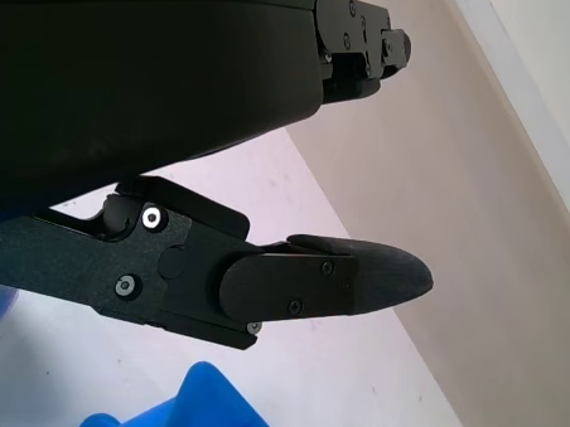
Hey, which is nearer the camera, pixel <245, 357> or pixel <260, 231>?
Pixel <245, 357>.
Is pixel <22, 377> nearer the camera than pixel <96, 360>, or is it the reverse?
Pixel <22, 377>.
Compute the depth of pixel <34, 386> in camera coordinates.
About 203 mm.
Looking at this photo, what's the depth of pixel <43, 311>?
About 219 mm.
